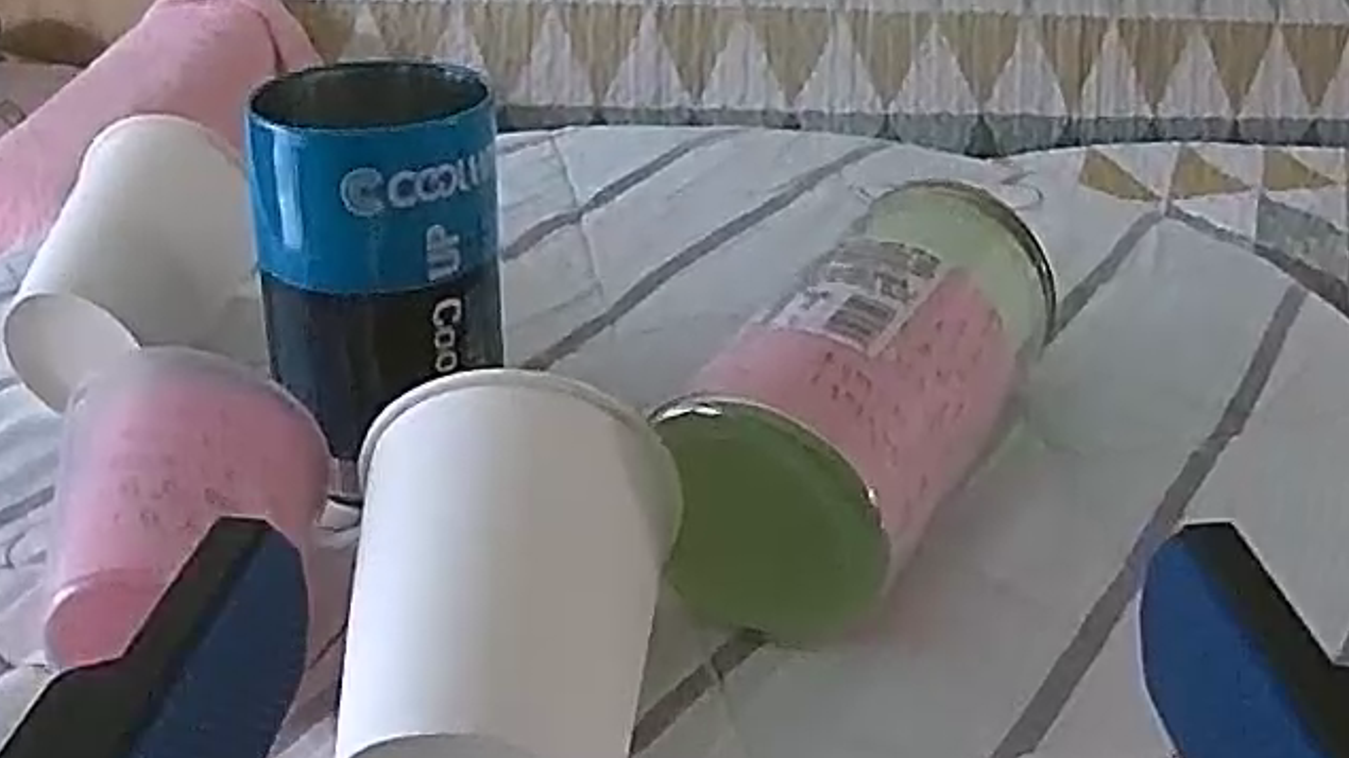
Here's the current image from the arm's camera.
Check whether the width of the green-lidded pink jar near x=842, y=419 is under 10 centimetres. Yes.
How long would a straight line from the white paper cup near x=523, y=506 to the blue-capped black can near x=370, y=160 be? 9.5 centimetres.
Range to the pink cup near x=168, y=449? 26.3 centimetres.
How far from the camera would you say the blue-capped black can near x=370, y=160 is? 29.7 centimetres.
